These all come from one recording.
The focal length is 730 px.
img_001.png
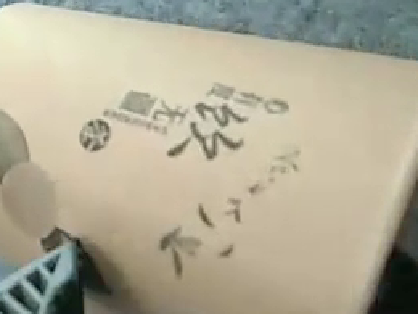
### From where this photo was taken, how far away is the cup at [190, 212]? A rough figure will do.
The camera is 12cm from the cup at [190, 212].

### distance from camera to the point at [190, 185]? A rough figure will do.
Roughly 12cm from the viewpoint.

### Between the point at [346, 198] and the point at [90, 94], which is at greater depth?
That would be the point at [90, 94].

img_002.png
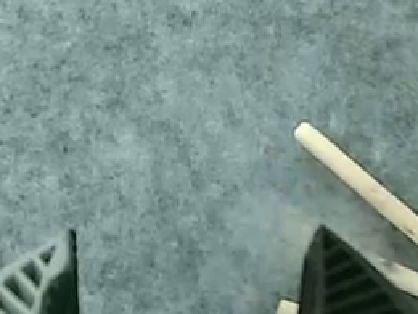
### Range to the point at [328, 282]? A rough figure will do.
It's roughly 12cm from the lens.

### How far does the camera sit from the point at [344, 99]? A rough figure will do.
Around 19cm.

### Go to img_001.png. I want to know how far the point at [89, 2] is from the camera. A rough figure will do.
I'd say 18cm.

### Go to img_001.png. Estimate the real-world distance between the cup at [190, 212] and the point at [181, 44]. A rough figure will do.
Just about 4cm.

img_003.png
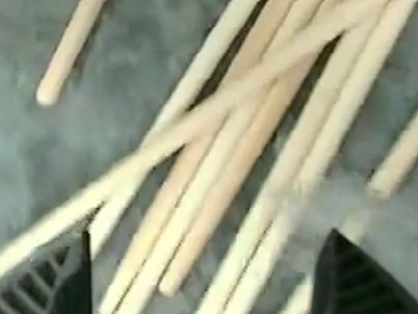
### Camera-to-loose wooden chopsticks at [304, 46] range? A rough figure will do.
The depth is 16cm.

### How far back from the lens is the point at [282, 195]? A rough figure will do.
The depth is 17cm.

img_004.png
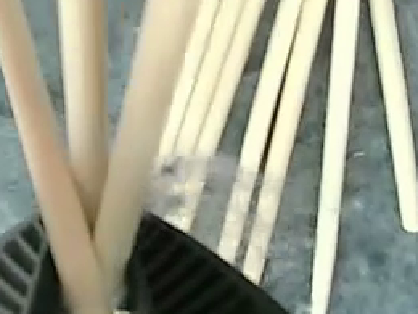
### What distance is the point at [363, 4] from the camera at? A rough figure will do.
18cm or so.

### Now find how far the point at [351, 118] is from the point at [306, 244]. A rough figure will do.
4cm or so.

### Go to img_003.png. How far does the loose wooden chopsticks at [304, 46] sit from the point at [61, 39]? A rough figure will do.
Somewhere around 5cm.

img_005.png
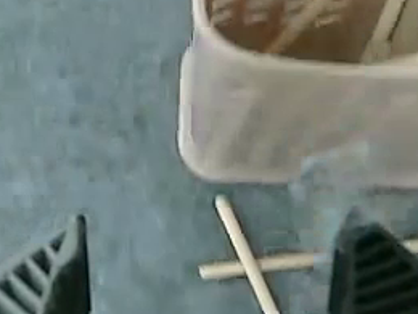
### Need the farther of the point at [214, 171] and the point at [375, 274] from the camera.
I think the point at [214, 171].

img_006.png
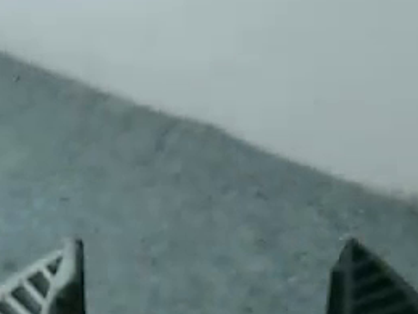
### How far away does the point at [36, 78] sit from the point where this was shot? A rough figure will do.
44cm or so.

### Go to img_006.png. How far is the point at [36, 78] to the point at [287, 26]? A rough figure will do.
Close to 16cm.

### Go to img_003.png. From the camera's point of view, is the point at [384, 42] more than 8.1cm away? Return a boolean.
true

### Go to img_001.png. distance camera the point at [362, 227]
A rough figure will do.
Around 11cm.

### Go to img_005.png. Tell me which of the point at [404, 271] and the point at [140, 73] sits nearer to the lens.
The point at [404, 271] is in front.

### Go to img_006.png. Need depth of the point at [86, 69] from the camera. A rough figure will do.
50cm from the camera.

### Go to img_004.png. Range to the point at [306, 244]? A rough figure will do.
The depth is 21cm.

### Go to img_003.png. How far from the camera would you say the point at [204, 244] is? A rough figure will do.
Roughly 18cm.

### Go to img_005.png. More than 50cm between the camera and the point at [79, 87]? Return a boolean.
false

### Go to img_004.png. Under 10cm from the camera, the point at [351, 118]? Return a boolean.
false

